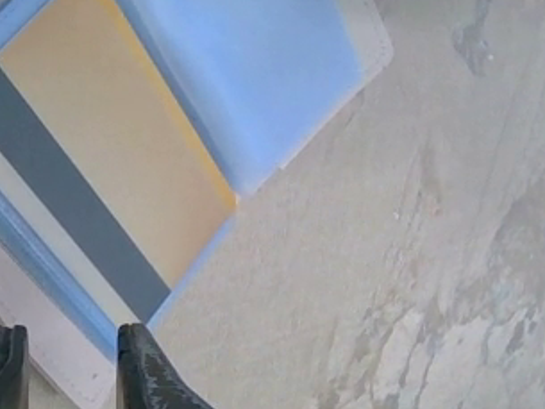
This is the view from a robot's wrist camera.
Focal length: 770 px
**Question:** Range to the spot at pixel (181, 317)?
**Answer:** 0.240 m

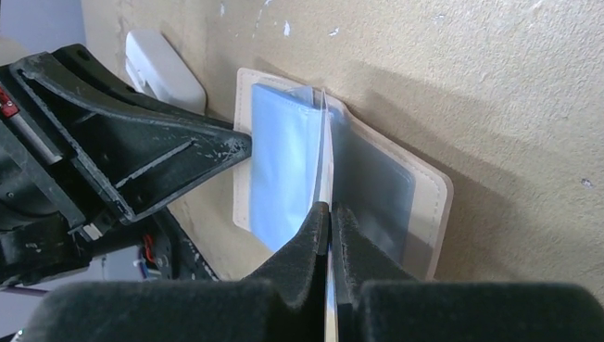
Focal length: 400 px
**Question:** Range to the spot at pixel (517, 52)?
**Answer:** 0.115 m

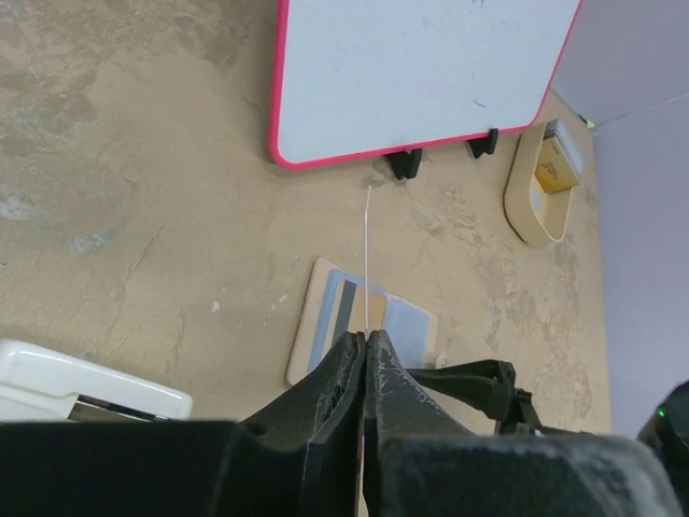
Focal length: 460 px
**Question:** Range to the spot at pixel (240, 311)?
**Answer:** 0.341 m

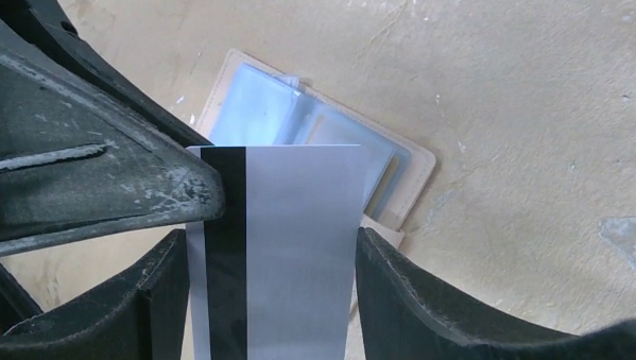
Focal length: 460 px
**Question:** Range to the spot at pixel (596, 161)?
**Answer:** 0.193 m

